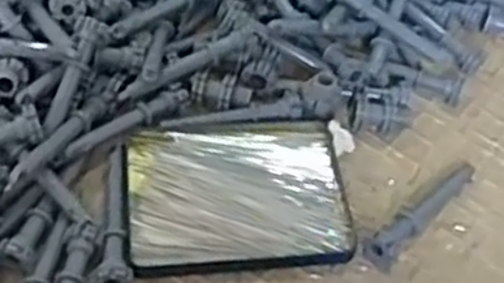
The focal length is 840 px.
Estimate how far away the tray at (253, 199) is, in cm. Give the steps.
Edges: (125, 206), (345, 193)
Real size ≈ 13.2 cm
Apparent size = √((345 - 125)² + (206 - 193)²) = 220 px
Distance from the camera = focal length · real size / apparent size = 840 · 13.2 / 220 = 50.4 cm
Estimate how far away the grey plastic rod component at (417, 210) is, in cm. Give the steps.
Edges: (468, 163), (370, 262)
Real size ≈ 8.3 cm
Apparent size = √((468 - 370)² + (262 - 163)²) = 139 px
Distance from the camera = focal length · real size / apparent size = 840 · 8.3 / 139 = 50.2 cm
